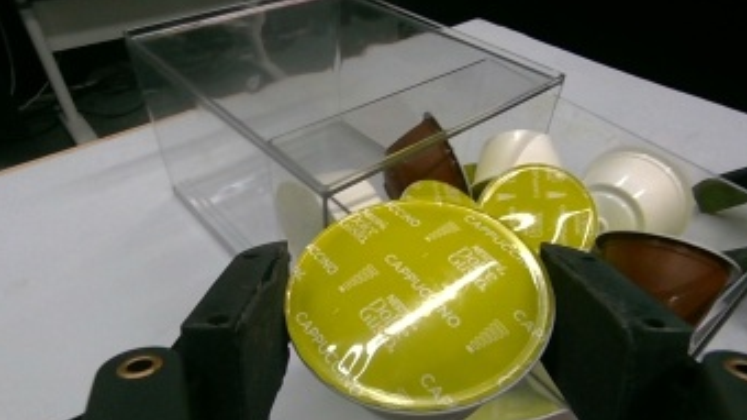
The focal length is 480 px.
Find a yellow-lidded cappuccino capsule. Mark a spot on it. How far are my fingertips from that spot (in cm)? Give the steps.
Where the fingertips would meet: pixel (407, 282), depth: about 11.4 cm
Yellow-lidded cappuccino capsule: pixel (420, 306), depth: about 8.9 cm
Ahead = object depth - fingertip depth = 8.9 - 11.4 = -2.5 cm
Right of the fingertips: about 0.0 cm
Down from the fingertips: about 0.3 cm
Distance = sqrt(ahead^2 + right^2 + down^2) = sqrt((-2.5)^2 + 0.0^2 + 0.3^2) = 2.5 cm
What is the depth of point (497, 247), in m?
0.097
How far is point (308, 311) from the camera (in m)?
0.090
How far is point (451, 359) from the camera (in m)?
0.082
